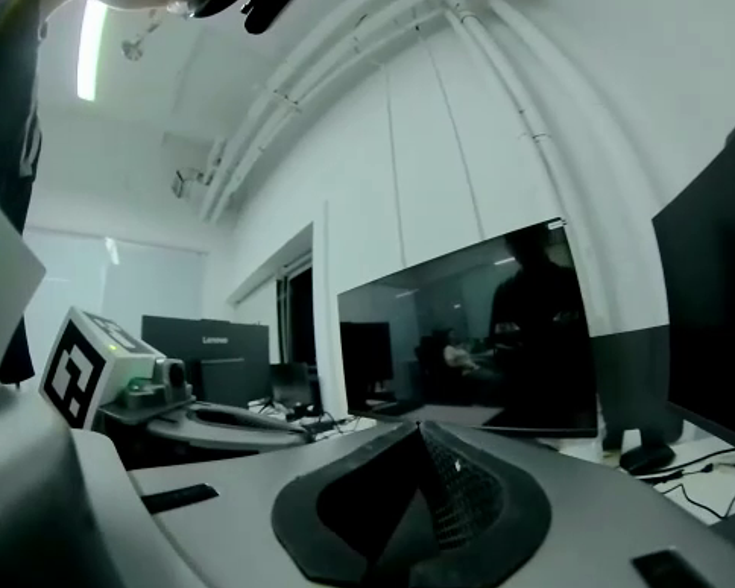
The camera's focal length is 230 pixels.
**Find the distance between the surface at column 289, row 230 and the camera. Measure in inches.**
The depth is 62.7 in.

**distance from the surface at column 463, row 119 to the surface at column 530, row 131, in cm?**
About 34.5 cm, straight-line.

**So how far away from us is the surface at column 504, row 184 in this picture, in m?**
About 0.584 m from the camera.

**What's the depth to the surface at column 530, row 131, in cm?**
Estimated at 46.0 cm.

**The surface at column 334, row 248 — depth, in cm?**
It's about 116.1 cm away.

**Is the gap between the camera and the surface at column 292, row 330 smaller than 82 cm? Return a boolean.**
false

